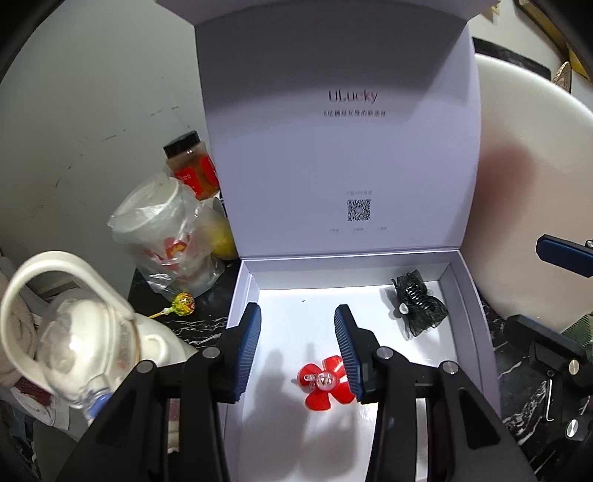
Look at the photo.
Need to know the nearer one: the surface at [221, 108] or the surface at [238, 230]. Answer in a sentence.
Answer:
Comparing how far the surface at [221, 108] and the surface at [238, 230] are from the camera, the nearer is the surface at [221, 108].
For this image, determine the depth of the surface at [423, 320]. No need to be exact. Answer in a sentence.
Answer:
From the viewpoint of this photo, the surface at [423, 320] is 7in away.
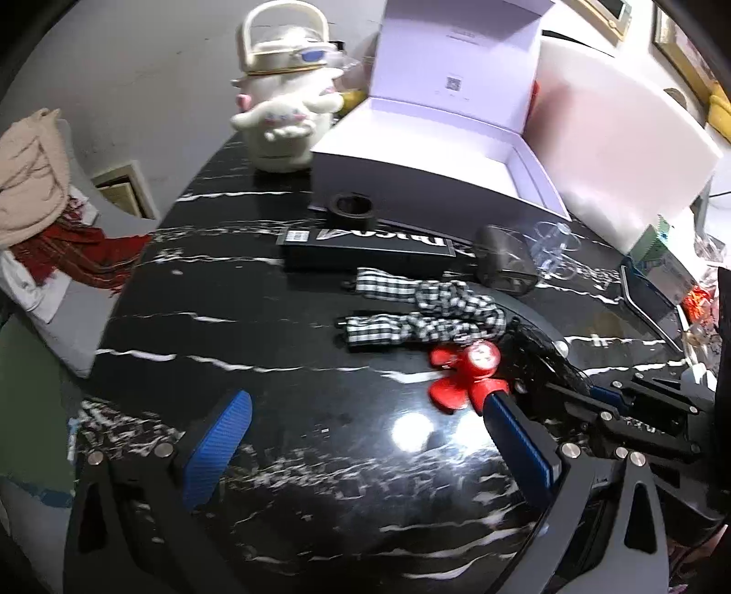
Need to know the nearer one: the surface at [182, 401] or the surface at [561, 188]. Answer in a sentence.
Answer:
Comparing how far the surface at [182, 401] and the surface at [561, 188] are from the camera, the nearer is the surface at [182, 401].
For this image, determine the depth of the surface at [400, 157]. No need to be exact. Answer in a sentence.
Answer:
From the viewpoint of this photo, the surface at [400, 157] is 12in away.
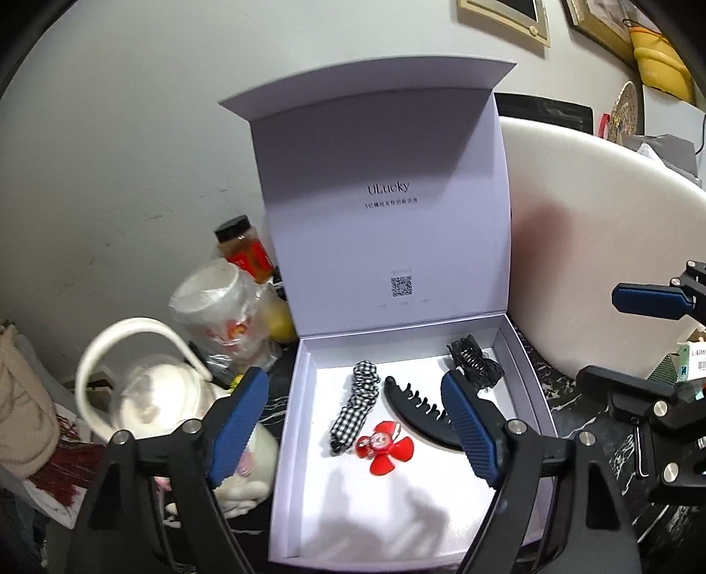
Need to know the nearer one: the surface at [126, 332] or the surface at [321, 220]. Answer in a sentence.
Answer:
Comparing how far the surface at [126, 332] and the surface at [321, 220] are from the camera, the nearer is the surface at [126, 332].
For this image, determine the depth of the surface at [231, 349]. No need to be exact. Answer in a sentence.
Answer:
From the viewpoint of this photo, the surface at [231, 349] is 11in away.
